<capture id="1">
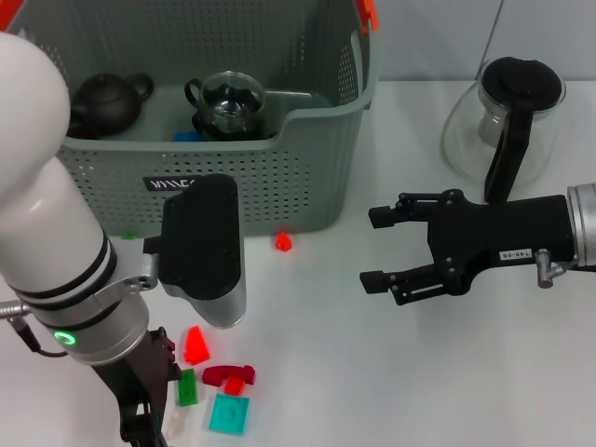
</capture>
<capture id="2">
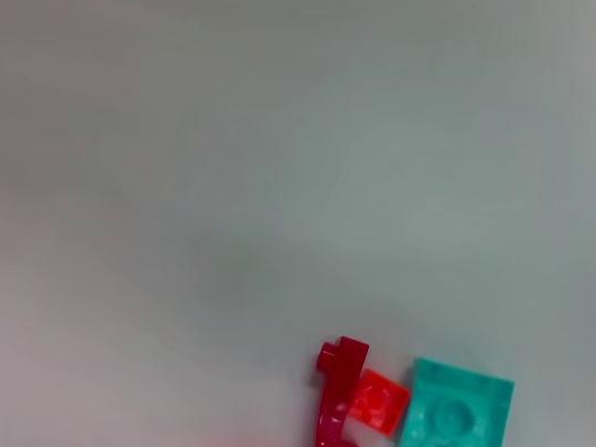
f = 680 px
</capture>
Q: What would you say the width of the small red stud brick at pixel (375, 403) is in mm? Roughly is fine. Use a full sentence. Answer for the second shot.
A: For the small red stud brick at pixel (375, 403), the width is 16 mm.
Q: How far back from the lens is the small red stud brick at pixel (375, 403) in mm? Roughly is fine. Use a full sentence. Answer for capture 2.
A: From the lens, the small red stud brick at pixel (375, 403) is about 213 mm away.
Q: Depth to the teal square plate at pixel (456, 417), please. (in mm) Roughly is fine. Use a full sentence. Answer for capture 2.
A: In camera coordinates, the teal square plate at pixel (456, 417) has a depth of 217 mm.
